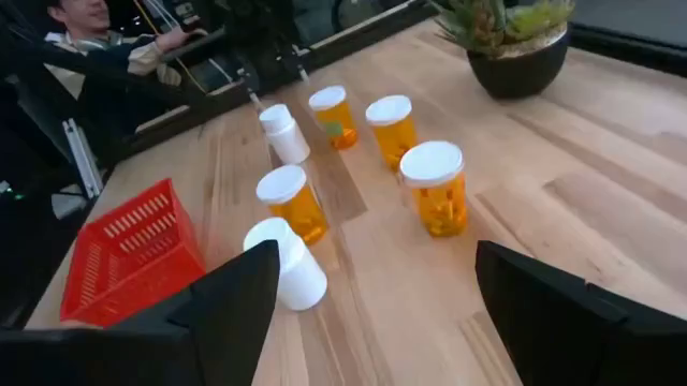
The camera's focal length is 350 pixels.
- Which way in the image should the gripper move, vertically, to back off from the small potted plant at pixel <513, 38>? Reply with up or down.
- down
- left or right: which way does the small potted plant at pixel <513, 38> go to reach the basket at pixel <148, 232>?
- left
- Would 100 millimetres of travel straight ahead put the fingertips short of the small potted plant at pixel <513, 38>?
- yes
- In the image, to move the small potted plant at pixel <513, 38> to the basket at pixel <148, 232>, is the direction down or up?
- down
